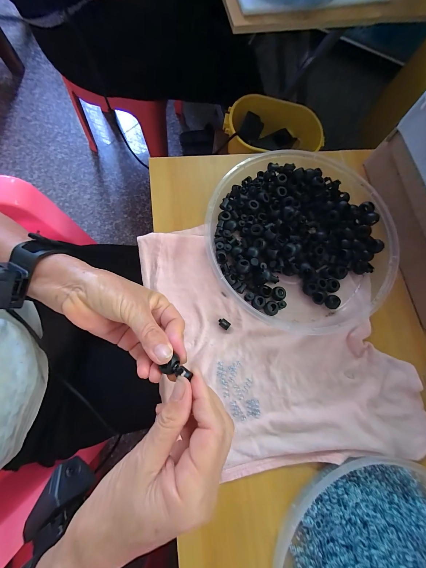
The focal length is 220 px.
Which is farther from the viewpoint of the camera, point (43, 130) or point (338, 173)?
point (43, 130)

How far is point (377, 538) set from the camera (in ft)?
0.672

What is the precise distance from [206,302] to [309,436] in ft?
0.611

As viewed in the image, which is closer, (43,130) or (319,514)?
(319,514)

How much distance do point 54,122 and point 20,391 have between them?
1.113 meters

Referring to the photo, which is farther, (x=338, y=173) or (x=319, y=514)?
(x=338, y=173)

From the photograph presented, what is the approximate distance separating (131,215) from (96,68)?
1.389 feet

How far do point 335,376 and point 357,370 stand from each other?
31 mm

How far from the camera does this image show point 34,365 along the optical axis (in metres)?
0.256

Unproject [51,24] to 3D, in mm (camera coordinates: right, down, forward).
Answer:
(-315, -507, 424)

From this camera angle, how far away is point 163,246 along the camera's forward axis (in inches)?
10.78

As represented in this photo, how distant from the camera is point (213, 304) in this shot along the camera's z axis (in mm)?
271

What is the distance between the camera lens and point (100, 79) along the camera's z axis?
0.523m

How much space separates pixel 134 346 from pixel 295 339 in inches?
7.30

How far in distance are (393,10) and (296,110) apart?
222mm

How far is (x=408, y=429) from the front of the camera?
0.250 metres

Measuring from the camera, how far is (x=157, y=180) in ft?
1.131

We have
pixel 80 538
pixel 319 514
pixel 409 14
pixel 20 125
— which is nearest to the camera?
pixel 80 538

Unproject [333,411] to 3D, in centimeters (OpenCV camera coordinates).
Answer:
(13.7, 14.4, 24.6)

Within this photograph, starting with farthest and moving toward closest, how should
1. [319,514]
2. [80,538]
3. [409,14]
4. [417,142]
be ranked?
[409,14]
[417,142]
[319,514]
[80,538]

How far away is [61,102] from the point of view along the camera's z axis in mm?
909

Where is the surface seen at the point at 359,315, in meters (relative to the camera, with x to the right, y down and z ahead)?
(0.177, 0.038, 0.262)

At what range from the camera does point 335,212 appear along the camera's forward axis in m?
0.292
